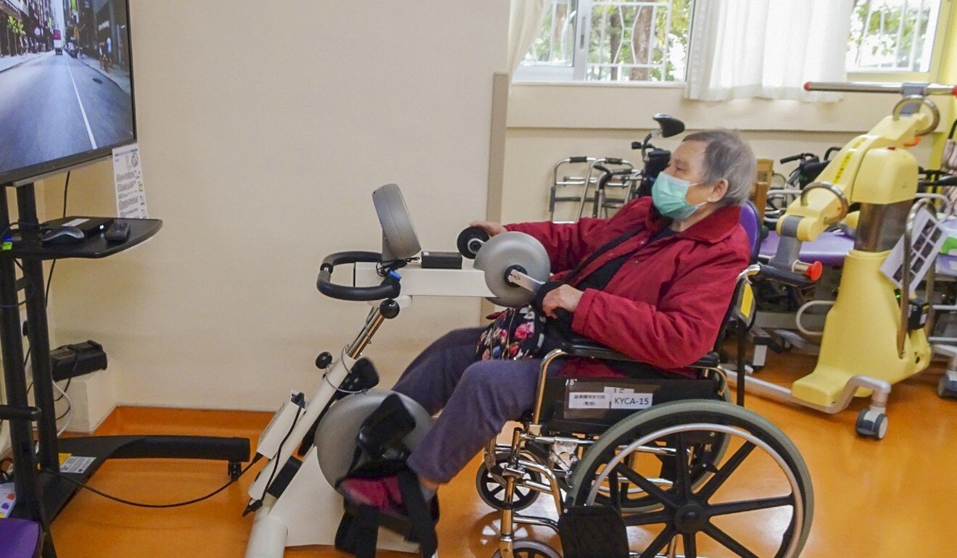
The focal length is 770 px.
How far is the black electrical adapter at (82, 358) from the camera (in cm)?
246.1
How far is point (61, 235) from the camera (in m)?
1.665
